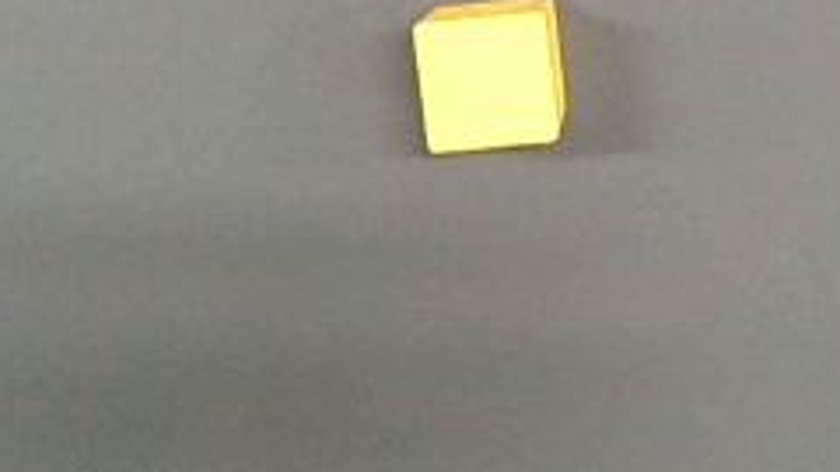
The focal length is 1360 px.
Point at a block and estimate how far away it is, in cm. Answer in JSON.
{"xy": [488, 57], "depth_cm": 50.7}
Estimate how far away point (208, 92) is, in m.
0.564
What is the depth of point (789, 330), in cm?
57.3
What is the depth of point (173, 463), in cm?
58.9
